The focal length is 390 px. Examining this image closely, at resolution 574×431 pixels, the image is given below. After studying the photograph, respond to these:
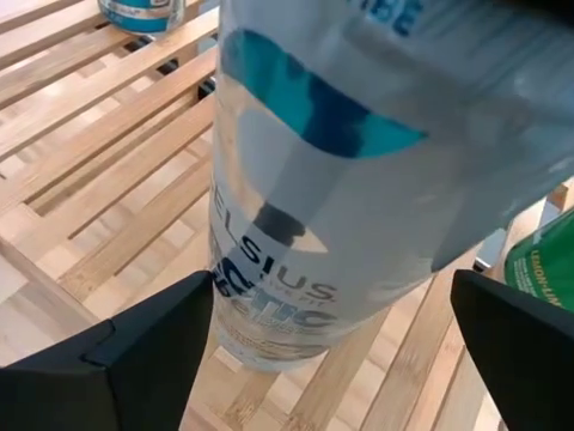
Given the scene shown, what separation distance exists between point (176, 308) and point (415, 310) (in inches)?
5.39

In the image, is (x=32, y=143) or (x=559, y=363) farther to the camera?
(x=32, y=143)

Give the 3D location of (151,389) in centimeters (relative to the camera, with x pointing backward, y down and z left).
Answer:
(-7.4, 3.3, 2.6)

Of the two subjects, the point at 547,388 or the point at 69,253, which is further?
the point at 69,253

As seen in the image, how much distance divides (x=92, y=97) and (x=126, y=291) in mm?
114

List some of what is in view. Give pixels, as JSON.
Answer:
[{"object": "silver can", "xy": [316, 180]}]

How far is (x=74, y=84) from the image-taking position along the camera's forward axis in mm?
219

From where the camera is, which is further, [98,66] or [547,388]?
[98,66]

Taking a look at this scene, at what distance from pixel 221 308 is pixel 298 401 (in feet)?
0.200

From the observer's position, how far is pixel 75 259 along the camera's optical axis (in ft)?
0.553

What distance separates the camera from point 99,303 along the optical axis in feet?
0.529

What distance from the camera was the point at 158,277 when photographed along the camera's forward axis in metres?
0.171

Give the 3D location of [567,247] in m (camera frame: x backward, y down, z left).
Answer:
(-0.158, 0.013, -0.118)

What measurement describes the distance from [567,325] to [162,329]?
0.251 feet

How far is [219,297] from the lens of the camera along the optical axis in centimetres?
12.0

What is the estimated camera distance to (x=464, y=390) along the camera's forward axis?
6.67 inches

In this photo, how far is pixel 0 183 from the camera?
0.180 m

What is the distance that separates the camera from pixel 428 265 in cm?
7.9
